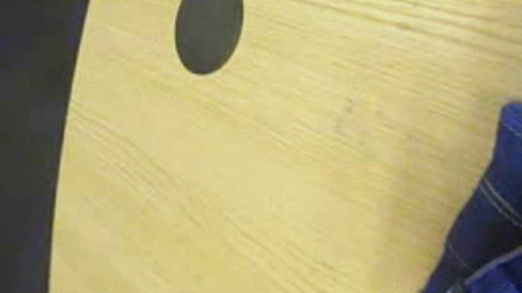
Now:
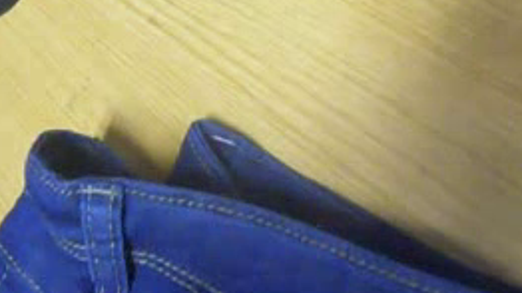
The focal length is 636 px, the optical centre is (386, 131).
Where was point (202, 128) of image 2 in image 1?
[513, 112]
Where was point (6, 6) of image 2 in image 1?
[223, 57]
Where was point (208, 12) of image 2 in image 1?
[463, 1]
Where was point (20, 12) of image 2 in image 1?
[242, 58]
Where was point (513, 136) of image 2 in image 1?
out of view
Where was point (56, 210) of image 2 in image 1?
moved
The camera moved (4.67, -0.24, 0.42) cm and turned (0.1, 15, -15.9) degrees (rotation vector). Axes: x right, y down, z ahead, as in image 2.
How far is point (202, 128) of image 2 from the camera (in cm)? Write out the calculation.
In image 1: (513, 112)
Lens distortion: too large to triangulate
Estimated depth ≈ 20.1 cm
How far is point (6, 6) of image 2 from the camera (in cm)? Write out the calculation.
In image 1: (223, 57)
Lens distortion: too large to triangulate
Estimated depth ≈ 26.7 cm
